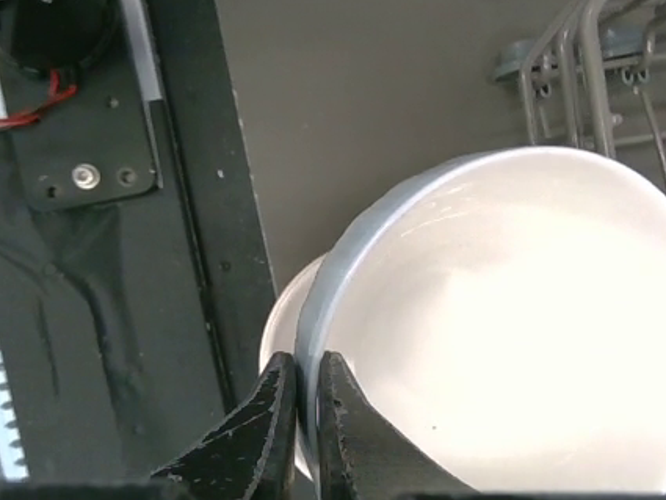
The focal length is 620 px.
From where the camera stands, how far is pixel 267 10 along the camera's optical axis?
0.342 meters

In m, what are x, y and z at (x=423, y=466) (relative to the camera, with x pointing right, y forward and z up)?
(0.012, 0.080, -0.029)

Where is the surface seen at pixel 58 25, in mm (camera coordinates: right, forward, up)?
(-118, 266, 96)

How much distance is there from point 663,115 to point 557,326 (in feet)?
0.791

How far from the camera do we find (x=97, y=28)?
0.304 metres

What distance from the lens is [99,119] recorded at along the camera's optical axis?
12.90 inches

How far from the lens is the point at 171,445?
0.337 meters

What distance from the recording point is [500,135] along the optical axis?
1.157ft

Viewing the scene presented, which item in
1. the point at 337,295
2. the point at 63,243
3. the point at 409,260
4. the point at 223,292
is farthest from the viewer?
the point at 223,292

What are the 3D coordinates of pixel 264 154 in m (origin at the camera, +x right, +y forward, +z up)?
(-0.038, 0.342, 0.053)

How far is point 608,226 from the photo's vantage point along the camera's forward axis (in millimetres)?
161

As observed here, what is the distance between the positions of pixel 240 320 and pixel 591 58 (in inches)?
9.11

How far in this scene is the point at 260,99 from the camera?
342mm

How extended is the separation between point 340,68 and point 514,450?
0.772 feet

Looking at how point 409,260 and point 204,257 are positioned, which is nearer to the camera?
point 409,260

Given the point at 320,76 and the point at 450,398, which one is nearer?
the point at 450,398

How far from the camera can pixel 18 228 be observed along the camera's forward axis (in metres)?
0.326

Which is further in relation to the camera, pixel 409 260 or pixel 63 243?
pixel 63 243

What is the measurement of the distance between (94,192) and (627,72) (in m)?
0.295

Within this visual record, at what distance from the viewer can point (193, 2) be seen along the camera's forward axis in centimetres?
34.7

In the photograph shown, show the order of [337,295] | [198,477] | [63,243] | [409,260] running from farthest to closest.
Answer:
1. [63,243]
2. [409,260]
3. [337,295]
4. [198,477]

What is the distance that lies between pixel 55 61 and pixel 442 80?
20.2 centimetres

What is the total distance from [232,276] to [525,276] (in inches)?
8.33
